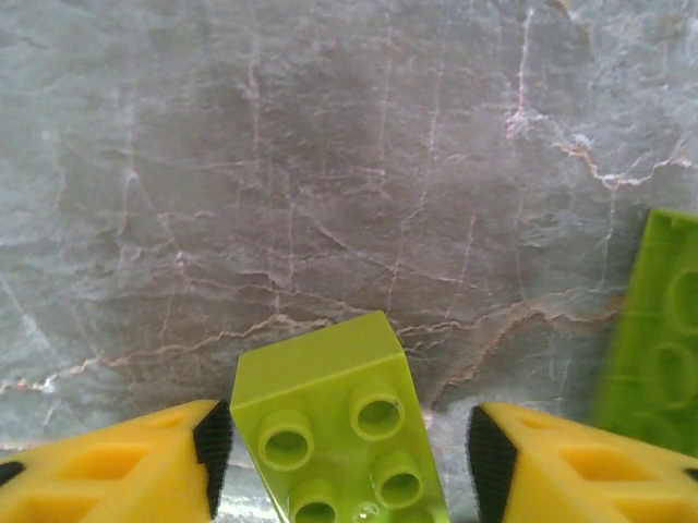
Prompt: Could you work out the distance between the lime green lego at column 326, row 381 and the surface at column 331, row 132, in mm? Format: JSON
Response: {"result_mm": 45}

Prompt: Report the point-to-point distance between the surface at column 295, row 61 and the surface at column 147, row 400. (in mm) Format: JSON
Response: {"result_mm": 74}

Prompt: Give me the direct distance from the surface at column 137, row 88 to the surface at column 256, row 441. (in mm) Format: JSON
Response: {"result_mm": 64}

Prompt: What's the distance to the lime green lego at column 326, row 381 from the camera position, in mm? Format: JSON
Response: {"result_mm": 73}

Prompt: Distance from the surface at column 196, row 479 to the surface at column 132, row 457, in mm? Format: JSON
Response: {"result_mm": 13}

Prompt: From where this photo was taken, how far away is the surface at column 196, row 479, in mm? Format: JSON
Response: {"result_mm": 77}

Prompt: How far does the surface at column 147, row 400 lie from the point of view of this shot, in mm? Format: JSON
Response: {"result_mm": 90}

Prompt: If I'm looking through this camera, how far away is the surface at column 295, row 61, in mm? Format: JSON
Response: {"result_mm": 75}

